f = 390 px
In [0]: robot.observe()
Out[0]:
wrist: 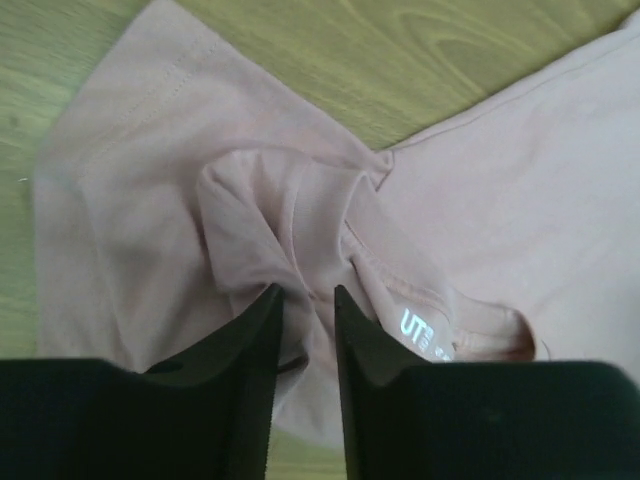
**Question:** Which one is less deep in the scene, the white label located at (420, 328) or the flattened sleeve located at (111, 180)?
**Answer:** The flattened sleeve sits closer.

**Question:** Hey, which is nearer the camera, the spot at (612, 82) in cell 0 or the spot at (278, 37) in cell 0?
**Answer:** The nearer one is the spot at (278, 37) in cell 0.

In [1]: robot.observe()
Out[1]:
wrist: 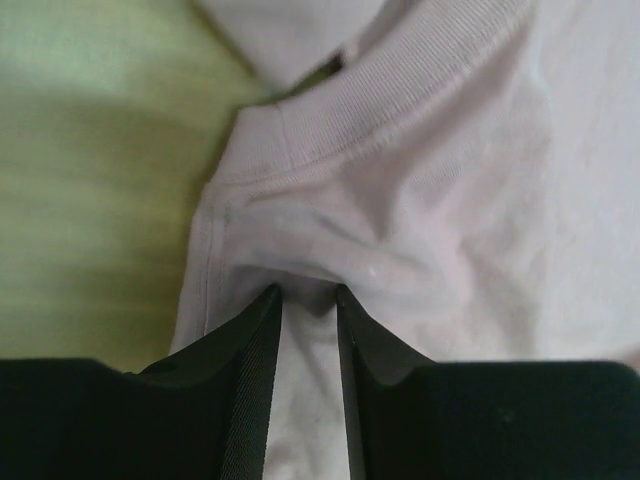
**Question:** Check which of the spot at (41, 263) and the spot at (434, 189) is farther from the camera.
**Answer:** It would be the spot at (434, 189).

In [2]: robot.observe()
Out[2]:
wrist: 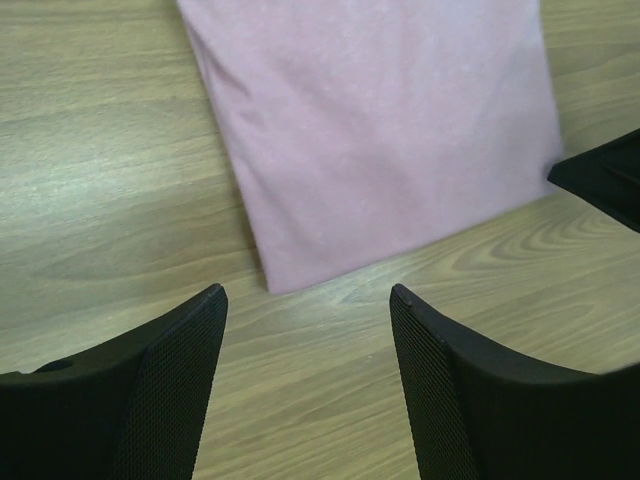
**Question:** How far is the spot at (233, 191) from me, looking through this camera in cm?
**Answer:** Depth: 24 centimeters.

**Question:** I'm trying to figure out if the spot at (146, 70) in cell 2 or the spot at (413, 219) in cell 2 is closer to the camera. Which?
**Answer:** Going with the spot at (146, 70) in cell 2.

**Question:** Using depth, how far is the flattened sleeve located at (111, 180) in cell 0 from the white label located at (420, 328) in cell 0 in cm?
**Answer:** It's about 14 centimeters.

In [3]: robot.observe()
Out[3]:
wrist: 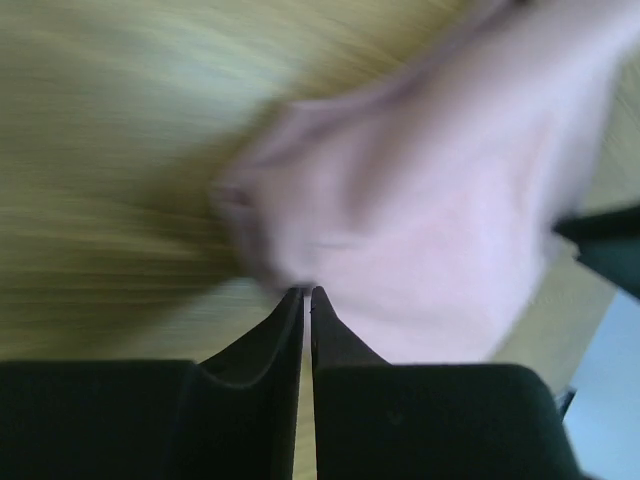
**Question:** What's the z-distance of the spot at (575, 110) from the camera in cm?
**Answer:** The camera is 25 centimeters from the spot at (575, 110).

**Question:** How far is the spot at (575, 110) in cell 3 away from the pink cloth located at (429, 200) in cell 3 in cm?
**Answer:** The distance is about 14 centimeters.

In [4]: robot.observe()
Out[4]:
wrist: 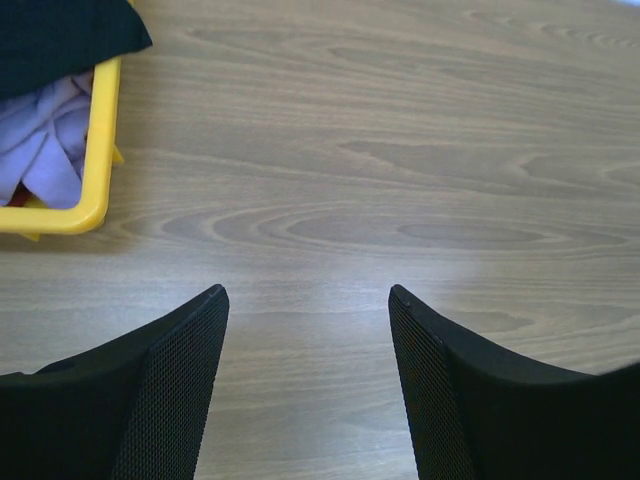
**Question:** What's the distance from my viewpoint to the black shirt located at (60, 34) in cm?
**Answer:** I'd say 23 centimeters.

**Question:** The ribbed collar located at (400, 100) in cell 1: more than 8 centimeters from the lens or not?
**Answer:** yes

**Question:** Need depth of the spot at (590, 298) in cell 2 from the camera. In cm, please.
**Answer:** The depth is 34 centimeters.

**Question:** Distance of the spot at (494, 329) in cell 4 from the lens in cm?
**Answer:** The camera is 34 centimeters from the spot at (494, 329) in cell 4.

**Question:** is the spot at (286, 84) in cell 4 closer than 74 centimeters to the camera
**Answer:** yes

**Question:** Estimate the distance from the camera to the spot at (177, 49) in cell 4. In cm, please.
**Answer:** 32 centimeters from the camera.

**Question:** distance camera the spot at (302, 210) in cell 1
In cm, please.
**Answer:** Estimated at 14 centimeters.

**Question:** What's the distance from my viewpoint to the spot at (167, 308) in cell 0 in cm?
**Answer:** It's roughly 15 centimeters from the lens.

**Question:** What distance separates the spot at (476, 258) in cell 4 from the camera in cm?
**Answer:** 35 centimeters from the camera.

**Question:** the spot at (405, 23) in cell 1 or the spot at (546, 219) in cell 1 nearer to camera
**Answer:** The spot at (405, 23) in cell 1 is the nearer one.

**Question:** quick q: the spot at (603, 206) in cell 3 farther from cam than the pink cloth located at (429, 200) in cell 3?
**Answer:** yes

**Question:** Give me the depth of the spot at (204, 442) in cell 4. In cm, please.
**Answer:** The camera is 26 centimeters from the spot at (204, 442) in cell 4.

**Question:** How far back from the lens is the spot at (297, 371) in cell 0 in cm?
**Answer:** Approximately 16 centimeters.

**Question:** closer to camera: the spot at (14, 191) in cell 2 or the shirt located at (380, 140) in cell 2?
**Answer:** the spot at (14, 191) in cell 2

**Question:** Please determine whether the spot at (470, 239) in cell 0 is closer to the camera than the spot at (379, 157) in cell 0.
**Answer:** no

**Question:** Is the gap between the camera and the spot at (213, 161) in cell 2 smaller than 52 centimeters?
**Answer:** yes

